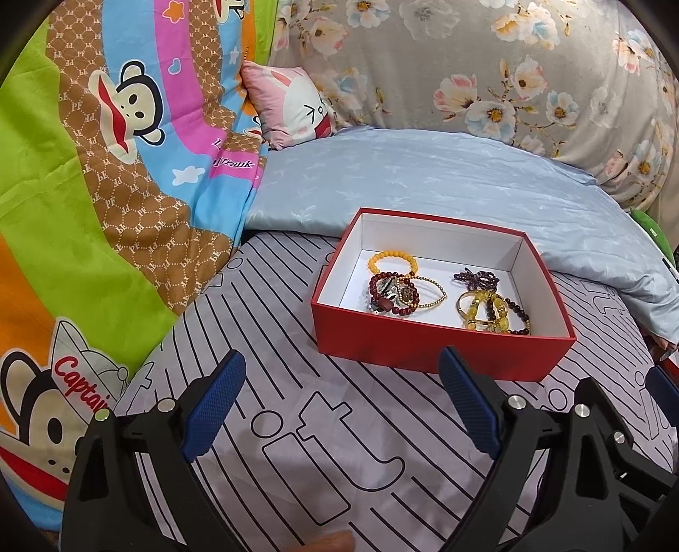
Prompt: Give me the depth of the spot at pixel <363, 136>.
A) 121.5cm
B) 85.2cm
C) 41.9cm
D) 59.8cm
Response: B) 85.2cm

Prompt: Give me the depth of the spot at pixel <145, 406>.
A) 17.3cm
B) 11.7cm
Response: A) 17.3cm

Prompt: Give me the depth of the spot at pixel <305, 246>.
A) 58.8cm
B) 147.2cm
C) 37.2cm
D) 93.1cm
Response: C) 37.2cm

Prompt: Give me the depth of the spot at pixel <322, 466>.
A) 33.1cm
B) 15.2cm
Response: B) 15.2cm

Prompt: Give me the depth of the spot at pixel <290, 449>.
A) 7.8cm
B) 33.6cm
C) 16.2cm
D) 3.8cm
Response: C) 16.2cm

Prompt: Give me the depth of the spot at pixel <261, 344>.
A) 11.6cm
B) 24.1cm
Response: B) 24.1cm

